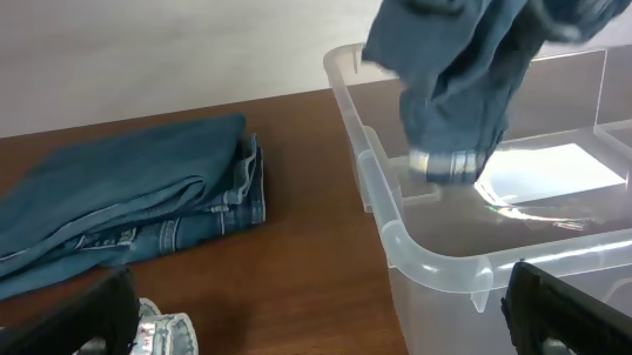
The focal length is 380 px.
### Looking at the image, does the container at (580, 203) sit to the right of the end effector?
A. No B. Yes
B

### how much further does the gripper need to advance to be level with the container at (580, 203)
A. 38.1 centimeters B. 21.3 centimeters
B

